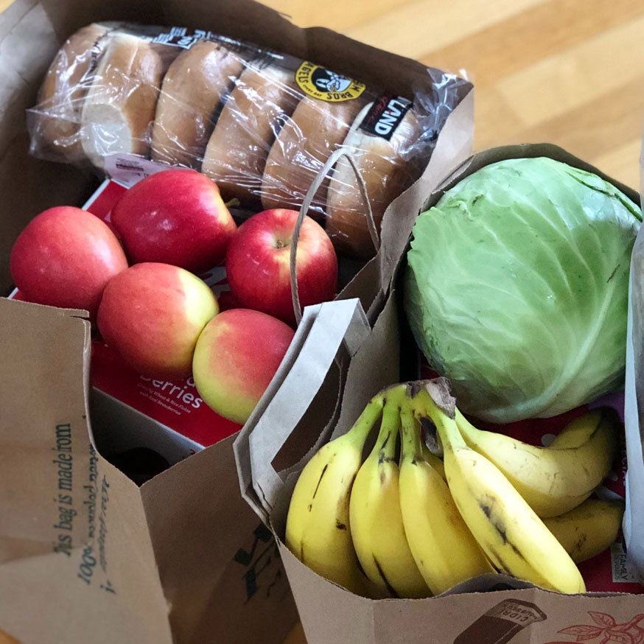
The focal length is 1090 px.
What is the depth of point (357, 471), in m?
0.618
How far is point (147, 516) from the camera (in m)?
0.667
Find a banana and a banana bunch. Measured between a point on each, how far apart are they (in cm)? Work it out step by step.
Banana: pixel (498, 509), depth: about 56.6 cm
Banana bunch: pixel (451, 499), depth: about 59.3 cm
Difference across the image: about 2.1 cm
Depth difference = 59.3 - 56.6 = 2.7 cm
Straight-line distance = sqrt(difference across the image^2 + depth difference^2) = sqrt(2.1^2 + 2.7^2) = 3.4 cm
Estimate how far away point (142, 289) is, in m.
0.727
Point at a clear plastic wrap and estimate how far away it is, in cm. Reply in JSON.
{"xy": [237, 120], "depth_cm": 82.5}
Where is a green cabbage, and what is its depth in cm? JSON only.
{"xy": [523, 289], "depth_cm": 65.0}
